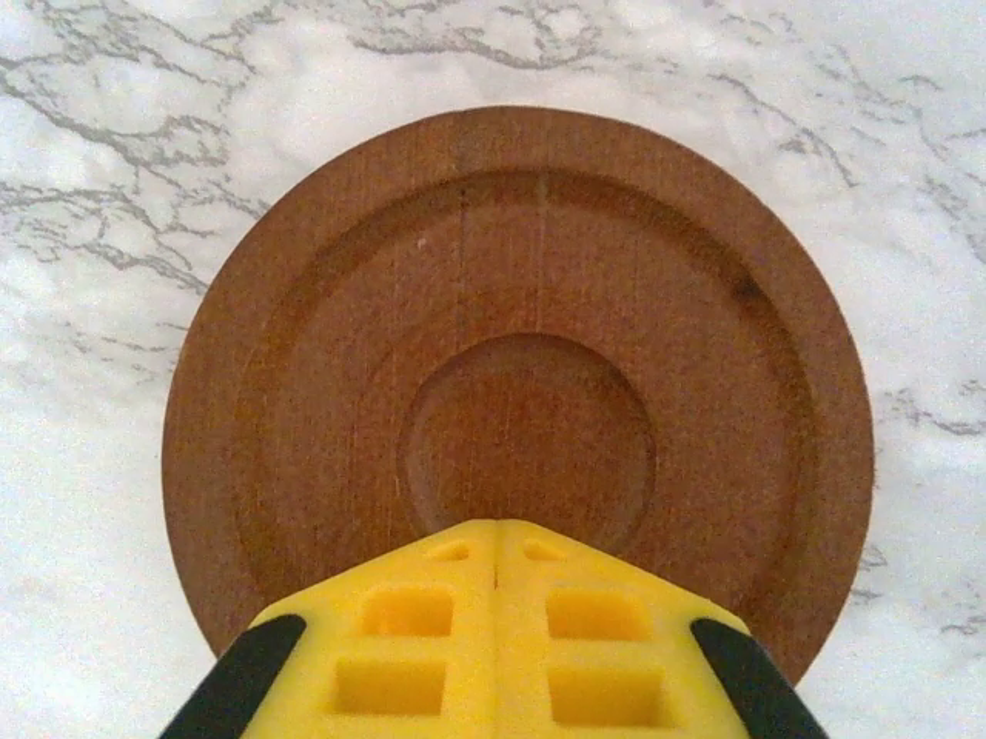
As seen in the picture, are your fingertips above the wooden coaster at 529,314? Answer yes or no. no
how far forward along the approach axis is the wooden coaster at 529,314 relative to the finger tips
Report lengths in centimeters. about 1.7 cm
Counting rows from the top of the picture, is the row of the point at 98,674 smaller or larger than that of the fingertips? larger
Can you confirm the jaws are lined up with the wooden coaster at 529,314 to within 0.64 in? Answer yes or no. no
